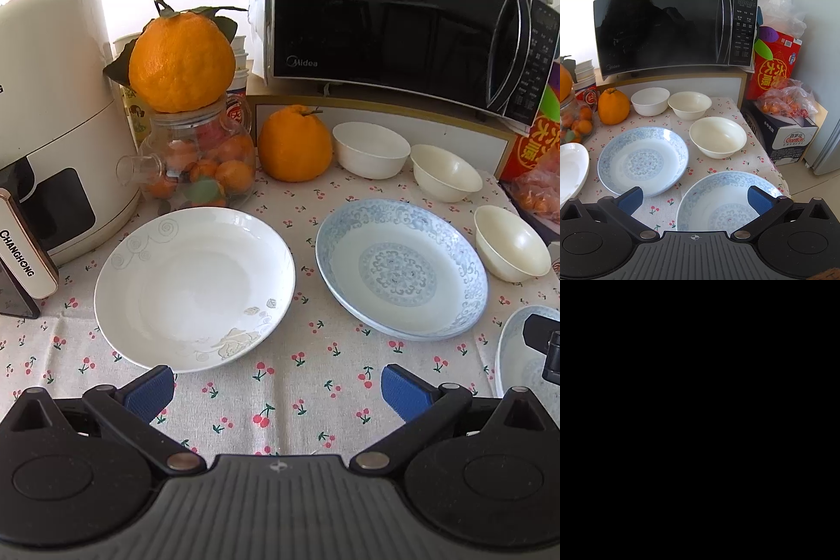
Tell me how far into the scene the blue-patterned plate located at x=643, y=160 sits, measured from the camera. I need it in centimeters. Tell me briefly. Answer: Somewhere near 30.1 centimeters.
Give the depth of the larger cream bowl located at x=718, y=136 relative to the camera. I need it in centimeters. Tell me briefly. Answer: Estimated at 36.5 centimeters.
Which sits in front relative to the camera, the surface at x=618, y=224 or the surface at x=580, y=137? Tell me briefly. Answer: The surface at x=618, y=224 is closest.
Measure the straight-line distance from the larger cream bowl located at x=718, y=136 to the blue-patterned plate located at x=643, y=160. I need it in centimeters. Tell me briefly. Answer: My estimate is 17.1 centimeters.
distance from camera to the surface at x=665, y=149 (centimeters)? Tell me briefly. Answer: Roughly 32.6 centimeters.
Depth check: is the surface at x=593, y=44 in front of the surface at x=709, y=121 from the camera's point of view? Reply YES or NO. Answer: NO
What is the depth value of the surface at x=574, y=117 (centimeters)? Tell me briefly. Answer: 30.3 centimeters or so.
